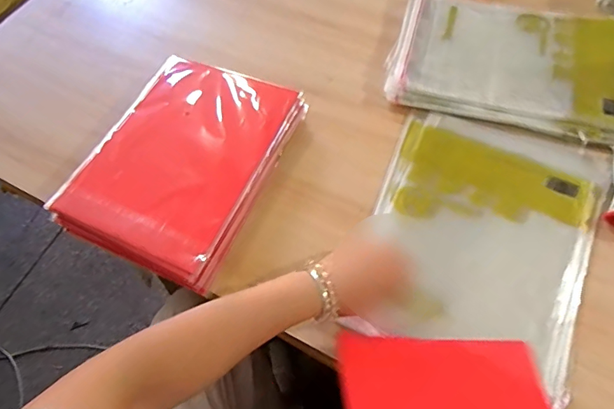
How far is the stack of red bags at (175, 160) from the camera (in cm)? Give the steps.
Endpoints: (229, 69), (123, 258)
Actual span ≈ 28.8 cm
Span in the image = √((229 - 123)² + (258 - 69)²) = 217 px
Focal length ≈ 470 px
Depth = focal length · actual span / span in the image = 470 · 28.8 / 217 = 62.4 cm
